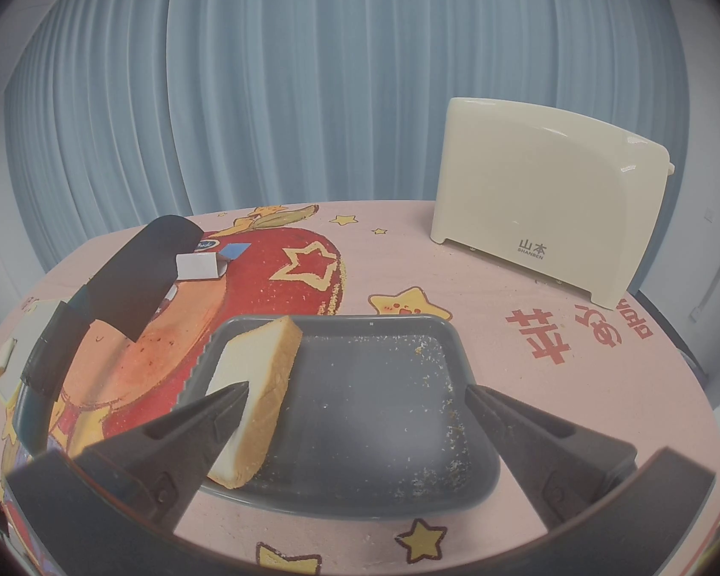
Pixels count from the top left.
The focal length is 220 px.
Could you estimate how far the dark tray located at <380, 453> is from the camera, in inches?
Answer: about 3.4 in
Could you estimate how far the surface at <162, 213> is from the camera, in inches?
Answer: about 34.3 in
Could you estimate how far the surface at <312, 311> is from the camera, in inches?
Answer: about 6.7 in
Could you estimate how far the surface at <510, 431> is from the camera, in inches?
Answer: about 2.5 in
Could you estimate how far the surface at <177, 166> is from the camera, in inches?
Answer: about 28.9 in
Could you estimate how far the surface at <324, 138> is from the camera, in inches?
Answer: about 27.9 in
Depth-wise, how much farther is the surface at <396, 110> than the surface at <486, 149>, in inches?
Answer: about 19.2 in
